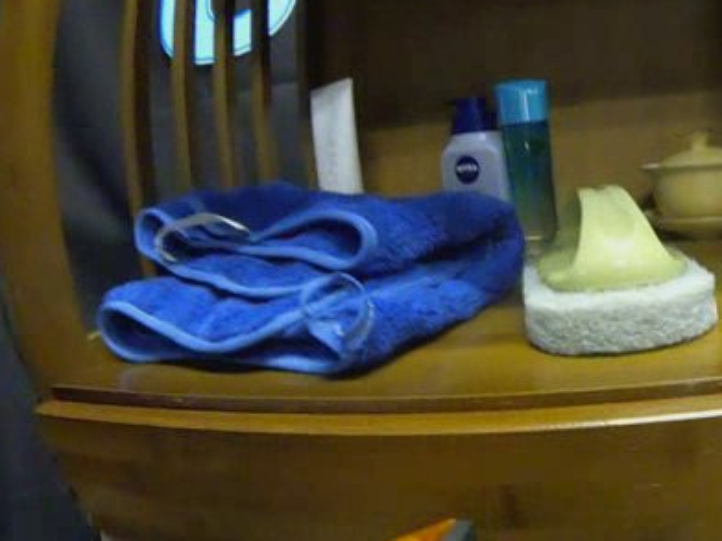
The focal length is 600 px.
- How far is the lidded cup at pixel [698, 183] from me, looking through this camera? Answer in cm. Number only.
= 35.4
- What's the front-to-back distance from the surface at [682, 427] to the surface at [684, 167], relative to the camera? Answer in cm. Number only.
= 21.0
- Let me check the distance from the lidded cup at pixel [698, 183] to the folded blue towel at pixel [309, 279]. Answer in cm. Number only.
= 27.2
